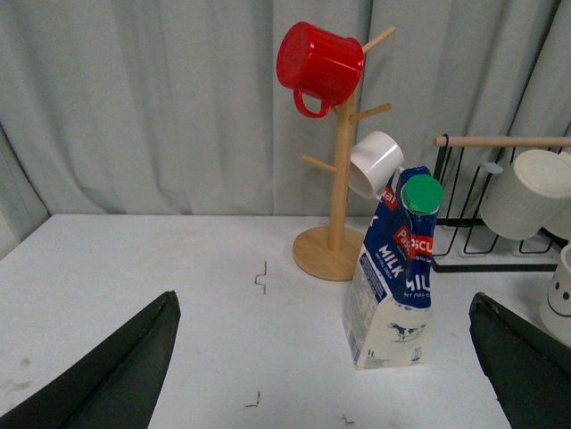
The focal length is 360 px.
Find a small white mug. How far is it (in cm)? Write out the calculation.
Position in the image: (530, 192)
Edge pixels: (504, 170), (550, 217)
Apparent size = √((550 - 504)² + (217 - 170)²) = 66 px
True size ≈ 7.8 cm
Distance from the camera = focal length · true size / apparent size = 360 · 7.8 / 66 = 42.5 cm
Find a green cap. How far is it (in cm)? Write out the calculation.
Position in the image: (423, 192)
Edge pixels: (405, 186), (439, 202)
Apparent size = √((439 - 405)² + (202 - 186)²) = 38 px
True size ≈ 2.8 cm
Distance from the camera = focal length · true size / apparent size = 360 · 2.8 / 38 = 26.5 cm
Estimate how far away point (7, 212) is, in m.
0.551
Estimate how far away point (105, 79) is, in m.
0.481
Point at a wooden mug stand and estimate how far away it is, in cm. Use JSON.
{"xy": [326, 250], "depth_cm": 53.0}
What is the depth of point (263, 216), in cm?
64.3
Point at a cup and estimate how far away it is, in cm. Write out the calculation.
Position in the image: (319, 64)
Edge pixels: (302, 113), (330, 32)
Apparent size = √((330 - 302)² + (113 - 32)²) = 86 px
True size ≈ 8.4 cm
Distance from the camera = focal length · true size / apparent size = 360 · 8.4 / 86 = 35.2 cm
